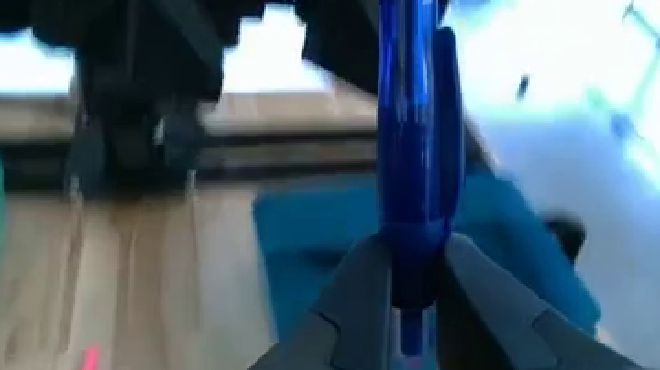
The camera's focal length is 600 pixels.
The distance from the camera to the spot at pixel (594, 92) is 266.4 cm.
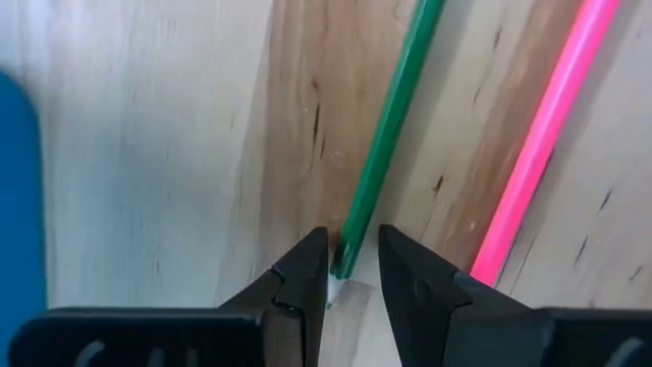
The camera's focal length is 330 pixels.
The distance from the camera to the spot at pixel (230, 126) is 10.2 cm.
